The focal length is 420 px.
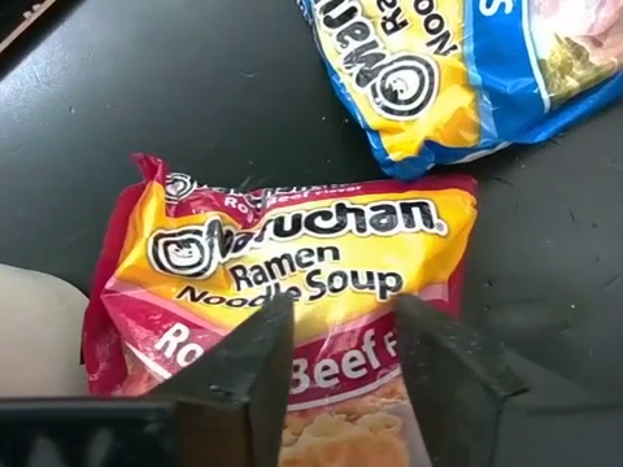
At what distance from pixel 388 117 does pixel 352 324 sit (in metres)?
0.067

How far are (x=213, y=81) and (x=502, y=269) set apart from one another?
0.137 meters

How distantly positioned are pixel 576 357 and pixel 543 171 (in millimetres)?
67

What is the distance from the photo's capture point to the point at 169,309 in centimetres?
11.6

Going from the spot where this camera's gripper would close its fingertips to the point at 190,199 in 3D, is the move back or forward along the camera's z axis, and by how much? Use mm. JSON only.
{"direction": "forward", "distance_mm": 23}

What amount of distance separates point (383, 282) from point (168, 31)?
14.7cm

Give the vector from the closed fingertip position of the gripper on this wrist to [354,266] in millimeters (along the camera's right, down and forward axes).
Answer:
(3, -11, 5)

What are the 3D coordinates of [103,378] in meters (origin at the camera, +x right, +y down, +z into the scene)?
(-0.061, 0.042, 0.121)

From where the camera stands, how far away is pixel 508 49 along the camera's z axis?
12.6cm

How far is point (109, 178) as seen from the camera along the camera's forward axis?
7.14 inches

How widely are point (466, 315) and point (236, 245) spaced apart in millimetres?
89

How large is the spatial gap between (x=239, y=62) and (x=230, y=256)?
0.094m

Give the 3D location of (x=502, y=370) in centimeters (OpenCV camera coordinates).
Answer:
(3.0, 2.2, 6.6)

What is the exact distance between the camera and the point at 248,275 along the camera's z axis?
11.8 cm

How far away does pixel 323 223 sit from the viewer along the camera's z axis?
0.123m

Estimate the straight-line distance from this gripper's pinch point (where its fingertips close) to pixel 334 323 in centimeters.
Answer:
0.5

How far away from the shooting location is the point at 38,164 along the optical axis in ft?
0.616

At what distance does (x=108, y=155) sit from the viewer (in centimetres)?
18.2

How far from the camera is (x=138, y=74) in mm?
182

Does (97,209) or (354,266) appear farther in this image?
(97,209)

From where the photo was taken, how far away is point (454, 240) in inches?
4.74

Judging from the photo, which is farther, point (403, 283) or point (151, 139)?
point (151, 139)

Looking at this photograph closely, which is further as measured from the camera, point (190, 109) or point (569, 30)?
point (190, 109)

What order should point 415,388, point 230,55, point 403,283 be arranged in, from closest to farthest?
point 415,388, point 403,283, point 230,55

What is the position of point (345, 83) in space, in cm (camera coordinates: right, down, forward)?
(1.1, -5.0, 14.0)

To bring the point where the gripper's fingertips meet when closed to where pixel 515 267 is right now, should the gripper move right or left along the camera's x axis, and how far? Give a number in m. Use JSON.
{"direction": "right", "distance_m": 0.065}

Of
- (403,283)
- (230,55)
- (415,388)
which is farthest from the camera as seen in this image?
(230,55)
